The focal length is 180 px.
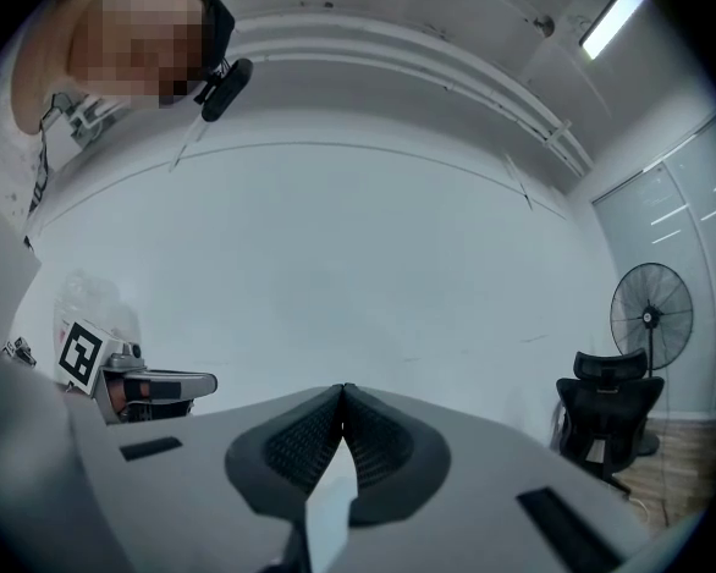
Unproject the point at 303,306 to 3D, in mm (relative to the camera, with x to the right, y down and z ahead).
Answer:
(-190, 68, 624)

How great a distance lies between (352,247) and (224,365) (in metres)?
0.646

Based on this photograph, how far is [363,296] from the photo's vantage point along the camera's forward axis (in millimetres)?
675

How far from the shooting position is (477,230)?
2.905ft

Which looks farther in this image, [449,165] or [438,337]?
[449,165]

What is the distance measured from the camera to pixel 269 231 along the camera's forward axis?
0.668 metres

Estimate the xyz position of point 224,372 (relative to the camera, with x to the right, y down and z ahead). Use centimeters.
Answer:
(-45.9, 29.4, 50.7)

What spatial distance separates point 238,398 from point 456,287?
956mm

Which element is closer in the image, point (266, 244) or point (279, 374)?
point (279, 374)

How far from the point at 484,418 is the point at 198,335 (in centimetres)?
122.7

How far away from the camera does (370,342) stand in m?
0.635

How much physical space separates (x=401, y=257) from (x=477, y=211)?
620 millimetres

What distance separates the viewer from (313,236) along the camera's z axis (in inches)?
27.47

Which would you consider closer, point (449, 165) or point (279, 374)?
point (279, 374)

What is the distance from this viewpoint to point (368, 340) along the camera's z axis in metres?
0.636

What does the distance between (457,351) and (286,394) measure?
673 mm

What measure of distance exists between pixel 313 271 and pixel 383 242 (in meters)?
0.308

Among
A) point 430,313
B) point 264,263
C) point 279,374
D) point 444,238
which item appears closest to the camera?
point 279,374

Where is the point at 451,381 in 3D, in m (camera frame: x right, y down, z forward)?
(0.380, 0.378, 0.649)

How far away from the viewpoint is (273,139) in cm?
78.6

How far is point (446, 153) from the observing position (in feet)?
3.384

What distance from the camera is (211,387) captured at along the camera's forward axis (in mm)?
146

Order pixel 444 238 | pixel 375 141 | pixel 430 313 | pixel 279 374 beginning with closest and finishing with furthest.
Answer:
pixel 279 374, pixel 430 313, pixel 444 238, pixel 375 141
